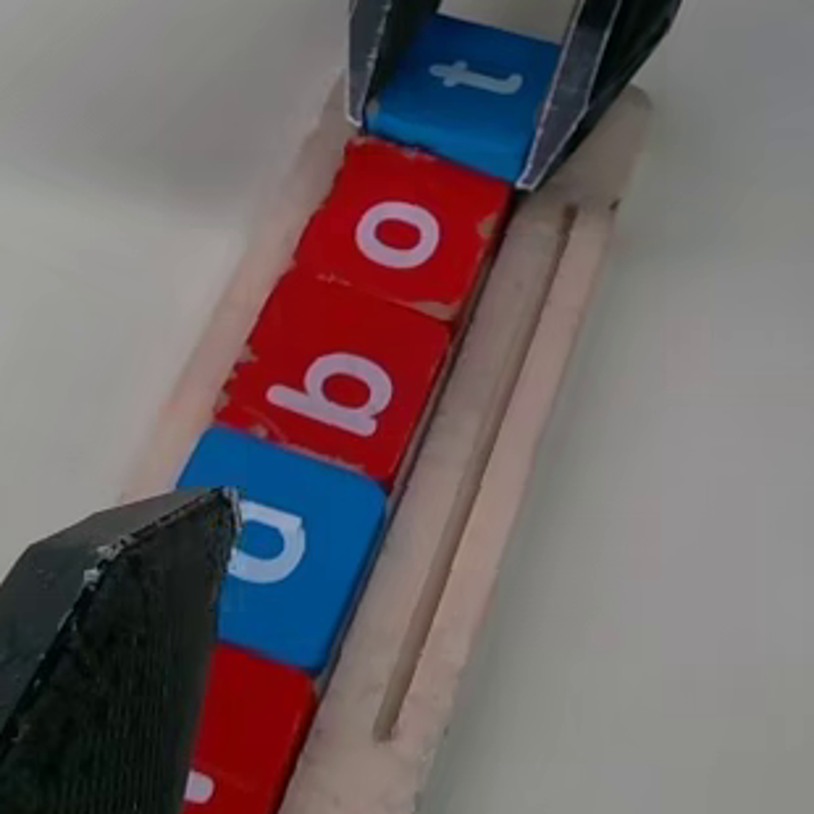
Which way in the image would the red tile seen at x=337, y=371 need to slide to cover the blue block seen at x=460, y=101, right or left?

right

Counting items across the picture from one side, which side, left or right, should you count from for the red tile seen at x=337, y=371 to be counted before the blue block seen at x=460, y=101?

left

